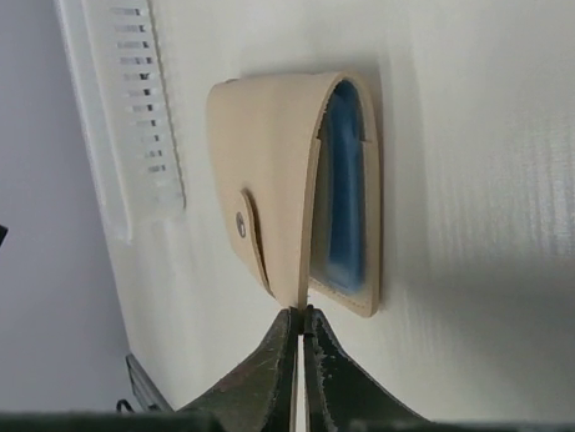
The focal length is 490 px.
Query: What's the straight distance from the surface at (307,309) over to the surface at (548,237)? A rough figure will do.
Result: 7 cm.
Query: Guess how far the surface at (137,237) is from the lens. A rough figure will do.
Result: 53 cm.
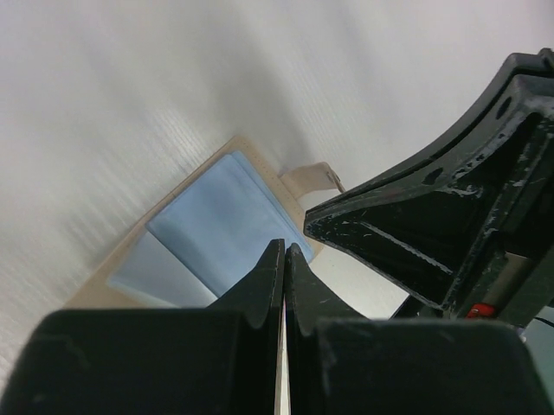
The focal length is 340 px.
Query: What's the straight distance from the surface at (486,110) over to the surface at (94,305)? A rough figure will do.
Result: 21 cm.
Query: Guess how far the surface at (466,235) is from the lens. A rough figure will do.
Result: 14 cm.
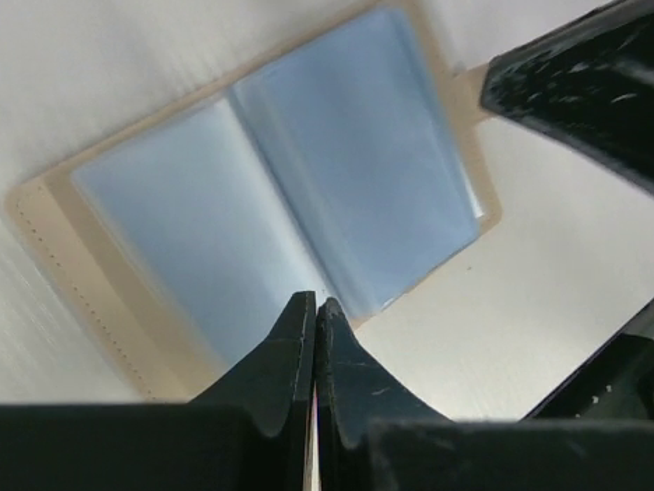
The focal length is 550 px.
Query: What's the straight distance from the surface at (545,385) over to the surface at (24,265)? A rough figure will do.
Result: 23 cm.
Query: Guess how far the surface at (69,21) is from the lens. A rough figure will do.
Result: 16 cm.
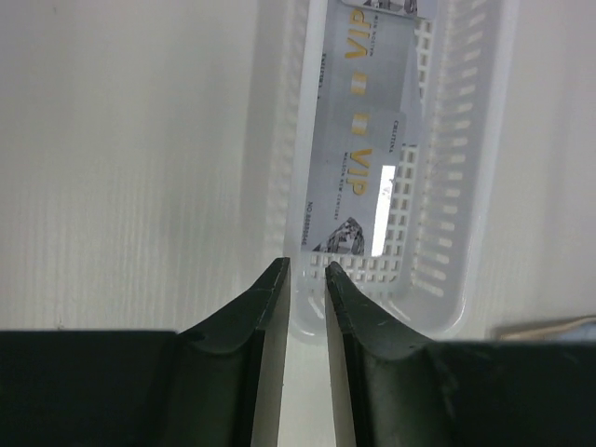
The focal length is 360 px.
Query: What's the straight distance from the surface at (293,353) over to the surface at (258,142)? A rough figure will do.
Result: 12 cm.
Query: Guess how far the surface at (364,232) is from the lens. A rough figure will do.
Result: 22 cm.
